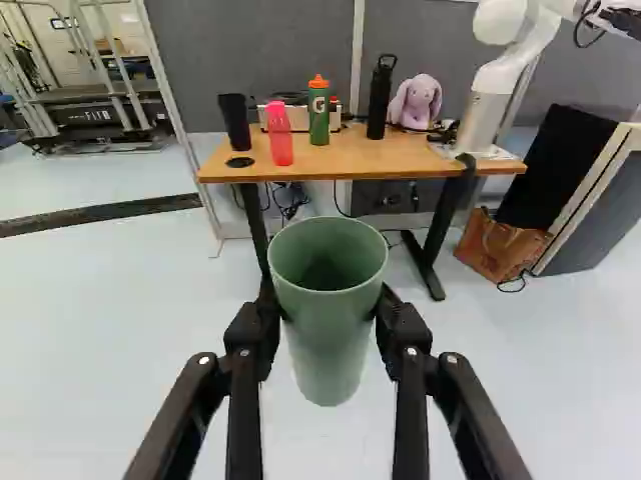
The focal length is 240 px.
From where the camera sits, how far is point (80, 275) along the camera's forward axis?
133.4 cm

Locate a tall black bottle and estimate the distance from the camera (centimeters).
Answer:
(380, 98), 87.9 centimeters

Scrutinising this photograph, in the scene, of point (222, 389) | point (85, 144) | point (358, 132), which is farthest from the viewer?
point (85, 144)

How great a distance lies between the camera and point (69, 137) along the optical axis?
279.8cm

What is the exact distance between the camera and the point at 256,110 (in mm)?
1106

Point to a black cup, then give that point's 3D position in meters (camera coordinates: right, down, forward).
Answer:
(235, 120), at (-0.308, -0.426, 0.779)

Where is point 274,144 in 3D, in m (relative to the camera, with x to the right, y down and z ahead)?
(-0.165, -0.319, 0.718)

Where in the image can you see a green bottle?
(318,118)

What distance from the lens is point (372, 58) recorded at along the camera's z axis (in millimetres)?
1064

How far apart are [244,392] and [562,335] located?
152.2cm

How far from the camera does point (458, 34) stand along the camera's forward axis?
3.373ft

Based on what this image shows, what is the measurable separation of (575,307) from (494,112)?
1139 millimetres

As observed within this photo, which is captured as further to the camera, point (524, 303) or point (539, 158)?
point (524, 303)

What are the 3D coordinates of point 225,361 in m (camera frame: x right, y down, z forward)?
(-0.053, 0.057, 0.122)

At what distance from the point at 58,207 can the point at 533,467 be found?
331.1 cm

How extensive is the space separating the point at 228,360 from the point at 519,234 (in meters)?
1.441

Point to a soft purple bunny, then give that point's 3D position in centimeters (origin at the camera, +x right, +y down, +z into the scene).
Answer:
(415,102), at (35.0, -60.8, 97.6)

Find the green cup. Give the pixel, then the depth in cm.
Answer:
(326,345), 15.2 cm

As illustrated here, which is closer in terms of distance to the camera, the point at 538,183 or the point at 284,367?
the point at 284,367

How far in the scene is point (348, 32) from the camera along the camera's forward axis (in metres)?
0.995

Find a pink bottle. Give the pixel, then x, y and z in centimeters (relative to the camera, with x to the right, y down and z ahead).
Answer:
(280, 134), at (-14.3, -33.9, 69.8)

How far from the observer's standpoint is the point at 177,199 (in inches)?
78.81

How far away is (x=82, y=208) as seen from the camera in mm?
1906
